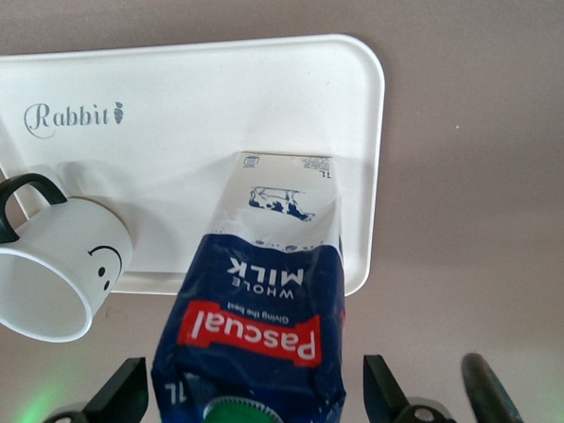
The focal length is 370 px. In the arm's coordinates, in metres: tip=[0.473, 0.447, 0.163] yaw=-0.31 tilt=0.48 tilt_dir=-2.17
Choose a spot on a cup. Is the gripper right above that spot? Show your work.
Cup: at (53, 250)
Going straight down, the gripper lands at: (292, 192)
Gap right in the image ≈ -0.164 m
Gap up in the image ≈ -0.016 m
Image right, in the arm's axes = (cos(yaw), sin(yaw)) = (cos(-0.31), sin(-0.31)) = (0.952, -0.305)
Image up, in the arm's axes = (-sin(yaw), cos(yaw)) = (0.305, 0.952)
Move = gap right × image right + gap up × image up = -0.164 × (0.952, -0.305) + (-0.016) × (0.305, 0.952) = (-0.161, 0.035) m
New position = tip + move = (0.473, 0.447) + (-0.161, 0.035) = (0.312, 0.482) m
Length of the move = √((-0.161)² + 0.035²) = 0.165 m
Lined up (within 0.02 m)? 0.165 ≥ 0.02, so no
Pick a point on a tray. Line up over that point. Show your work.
Tray: at (139, 132)
Going straight down, the gripper lands at: (292, 192)
Gap right in the image ≈ -0.120 m
Gap up in the image ≈ 0.048 m
Image right, in the arm's axes = (cos(yaw), sin(yaw)) = (cos(-0.31), sin(-0.31)) = (0.952, -0.305)
Image up, in the arm's axes = (-sin(yaw), cos(yaw)) = (0.305, 0.952)
Move = gap right × image right + gap up × image up = -0.120 × (0.952, -0.305) + 0.048 × (0.305, 0.952) = (-0.100, 0.082) m
New position = tip + move = (0.473, 0.447) + (-0.100, 0.082) = (0.373, 0.529) m
Length of the move = √((-0.100)² + 0.082²) = 0.129 m
Already lined up (within 0.02 m)? 0.129 ≥ 0.02, so no
